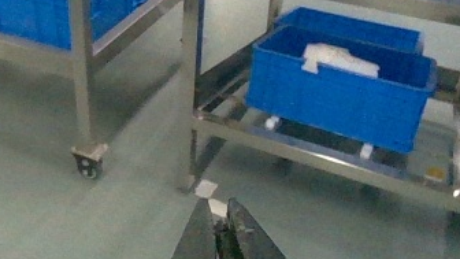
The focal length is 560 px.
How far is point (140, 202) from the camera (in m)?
1.526
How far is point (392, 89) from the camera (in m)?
1.254
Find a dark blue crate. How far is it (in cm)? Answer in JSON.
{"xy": [368, 110], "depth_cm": 129.6}
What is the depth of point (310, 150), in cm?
130.0
